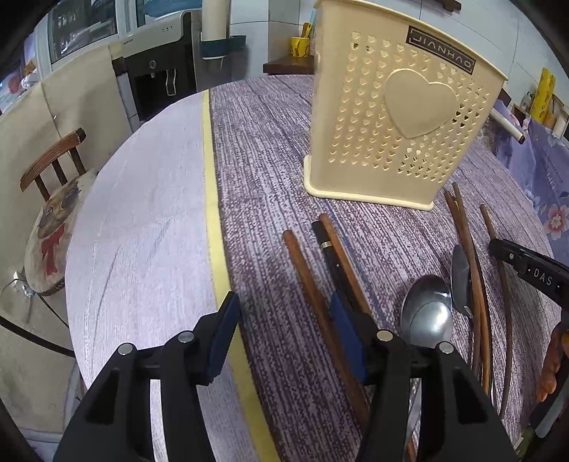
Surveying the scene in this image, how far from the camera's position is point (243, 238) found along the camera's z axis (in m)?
0.15

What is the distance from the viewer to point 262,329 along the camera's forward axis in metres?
0.12

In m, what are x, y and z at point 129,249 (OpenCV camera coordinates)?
(-0.124, 0.009, 0.142)

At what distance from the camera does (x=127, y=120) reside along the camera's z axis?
0.61 metres

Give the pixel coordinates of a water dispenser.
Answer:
[157,71]

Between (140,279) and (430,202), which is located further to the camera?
(430,202)

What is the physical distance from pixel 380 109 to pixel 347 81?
28 millimetres

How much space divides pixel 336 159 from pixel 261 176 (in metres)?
0.07

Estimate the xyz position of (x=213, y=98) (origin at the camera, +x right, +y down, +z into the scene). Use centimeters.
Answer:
(-13.0, -25.3, 31.9)

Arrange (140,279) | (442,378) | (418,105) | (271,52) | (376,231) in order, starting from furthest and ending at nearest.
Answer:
(271,52)
(376,231)
(140,279)
(418,105)
(442,378)

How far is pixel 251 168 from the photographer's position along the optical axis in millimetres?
200

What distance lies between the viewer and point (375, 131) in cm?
12.6

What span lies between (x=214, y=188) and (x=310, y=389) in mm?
169

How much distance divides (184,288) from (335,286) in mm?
98

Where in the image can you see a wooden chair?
[53, 156]

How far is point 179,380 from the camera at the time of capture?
4.9 centimetres

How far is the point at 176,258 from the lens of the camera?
5.54 inches

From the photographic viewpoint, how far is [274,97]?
12.58 inches

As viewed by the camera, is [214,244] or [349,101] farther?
[214,244]
